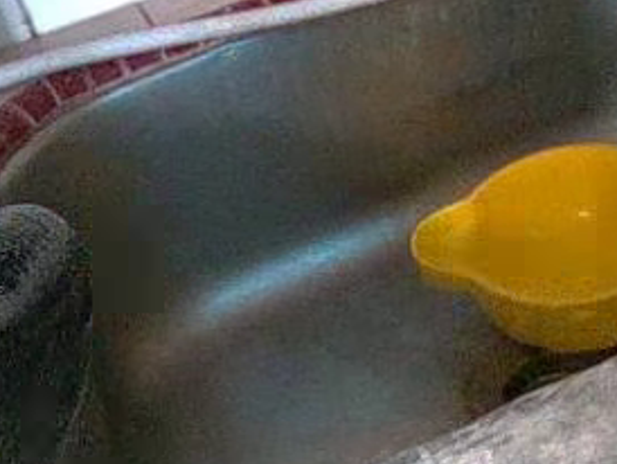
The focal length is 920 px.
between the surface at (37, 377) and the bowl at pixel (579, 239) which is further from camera The more distant is the bowl at pixel (579, 239).
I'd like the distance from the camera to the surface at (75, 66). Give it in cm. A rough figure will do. About 43 cm.
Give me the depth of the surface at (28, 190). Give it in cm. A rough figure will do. Estimated at 39 cm.
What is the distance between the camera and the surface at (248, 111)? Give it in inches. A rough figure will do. Roughly 18 in.
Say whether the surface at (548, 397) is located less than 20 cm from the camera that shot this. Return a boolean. True
